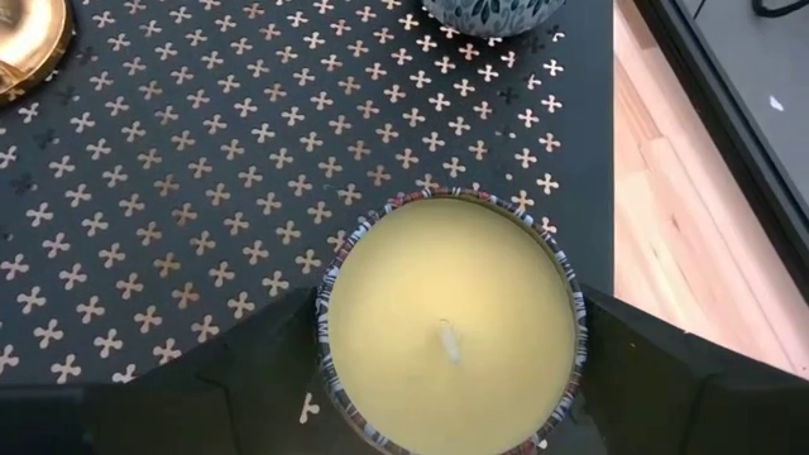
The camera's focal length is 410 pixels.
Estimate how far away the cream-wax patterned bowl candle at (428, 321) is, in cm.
8.8
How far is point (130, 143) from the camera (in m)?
0.129
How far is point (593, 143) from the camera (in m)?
0.144
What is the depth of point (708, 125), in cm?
31.7
